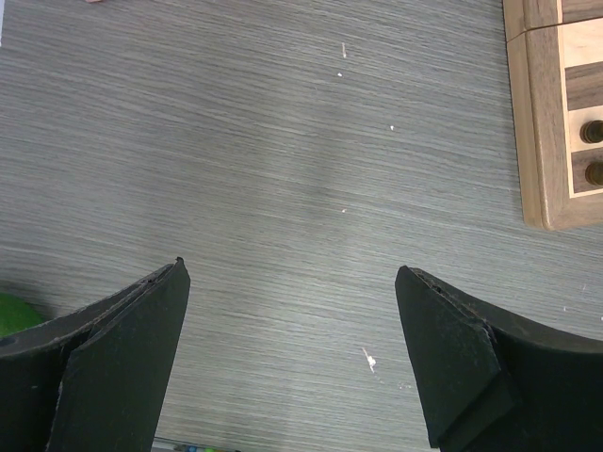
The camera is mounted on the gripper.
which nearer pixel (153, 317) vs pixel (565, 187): Pixel (153, 317).
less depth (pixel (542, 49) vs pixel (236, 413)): Pixel (542, 49).
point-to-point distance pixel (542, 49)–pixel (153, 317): 11.6 inches.
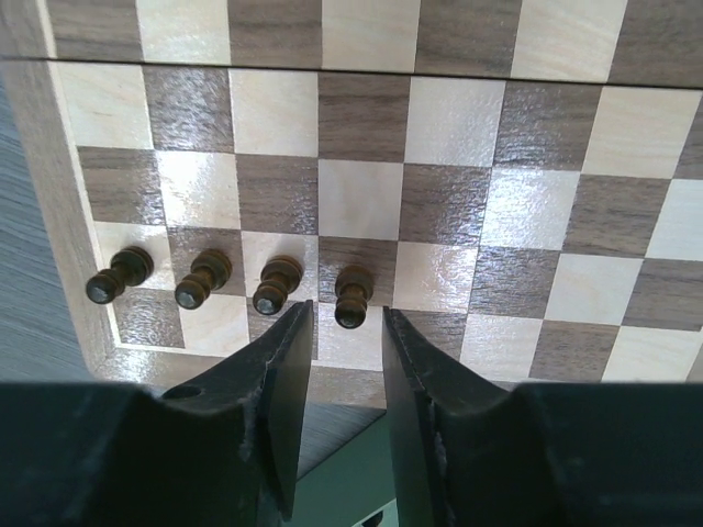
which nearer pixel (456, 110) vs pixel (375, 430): Pixel (456, 110).
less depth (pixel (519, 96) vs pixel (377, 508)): Pixel (519, 96).
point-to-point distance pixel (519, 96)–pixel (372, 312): 3.8 inches.
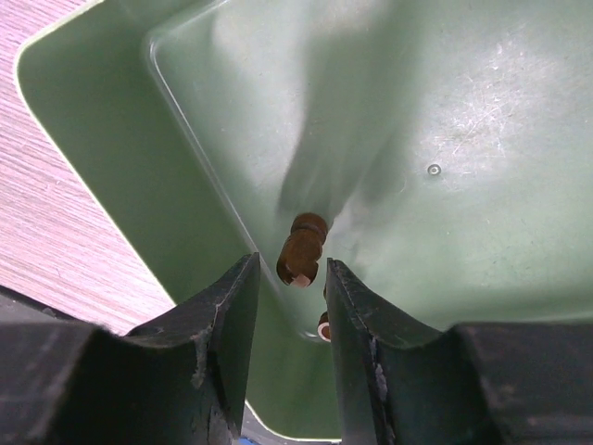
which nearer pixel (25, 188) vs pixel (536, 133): Pixel (536, 133).
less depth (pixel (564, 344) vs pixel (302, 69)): Pixel (564, 344).
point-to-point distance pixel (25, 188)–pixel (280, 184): 6.1 inches.
